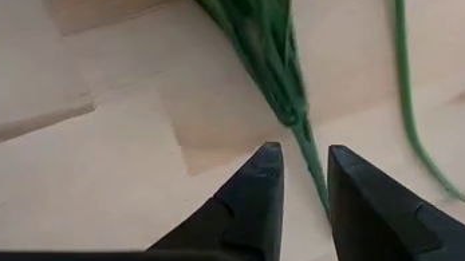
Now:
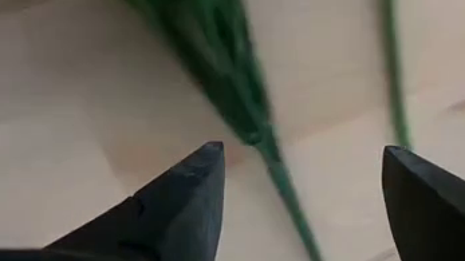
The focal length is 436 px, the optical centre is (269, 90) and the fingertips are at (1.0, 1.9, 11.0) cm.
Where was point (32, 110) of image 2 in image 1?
[125, 96]
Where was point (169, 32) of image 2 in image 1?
[239, 42]
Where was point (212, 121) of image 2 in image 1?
[259, 107]
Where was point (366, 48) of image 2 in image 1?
[382, 49]
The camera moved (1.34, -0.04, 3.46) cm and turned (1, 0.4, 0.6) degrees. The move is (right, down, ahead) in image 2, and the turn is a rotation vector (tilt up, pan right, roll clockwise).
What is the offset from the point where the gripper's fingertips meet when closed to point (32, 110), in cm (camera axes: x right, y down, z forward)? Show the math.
Same point in image 1: (125, 96)
Lens distortion: small
Without the rotation = (125, 96) rotated by (-1, -0.4, -0.6) degrees = (122, 105)
Disparity in x = 122 - 32 = 90 px
Pixels from centre = 122 - 269 = -147 px
Depth = (focal length × move right - pixels from centre × move ahead) / disparity = (436 × 1.34 - (-147) × 3.46) / 90 = (584.24 - (-508.62)) / 90 = 1092.86 / 90 = 12.1 cm
Right of the camera = (x - centre x) × depth / focal length = (32 - 269) × 12.1 / 436 = -6.6 cm
Down from the camera = (y - centre y) × depth / focal length = (110 - 90) × 12.1 / 436 = 0.6 cm
From the fingertips = (right, down, depth) - fingertips = (-6.6, 0.6, 12.1) - (1.0, 1.9, 11.0) = (-7.6, -1.3, 1.1) cm
Between the fingers? no
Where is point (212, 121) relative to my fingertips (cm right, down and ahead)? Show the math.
Same point in image 1: (259, 107)
Lens distortion: small
Without the rotation = (259, 107) rotated by (-1, -0.4, -0.6) degrees = (256, 115)
Disparity in x = 256 - 212 = 44 px
Pixels from centre = 256 - 269 = -13 px
Depth = (focal length × move right - pixels from centre × move ahead) / disparity = (436 × 1.34 - (-13) × 3.46) / 44 = (584.24 - (-44.98)) / 44 = 629.22 / 44 = 14.3 cm
Right of the camera = (x - centre x) × depth / focal length = (212 - 269) × 14.3 / 436 = -1.9 cm
Down from the camera = (y - centre y) × depth / focal length = (121 - 90) × 14.3 / 436 = 1.0 cm
From the fingertips = (right, down, depth) - fingertips = (-1.9, 1.0, 14.3) - (1.0, 1.9, 11.0) = (-2.9, -0.9, 3.3) cm
Between the fingers? no
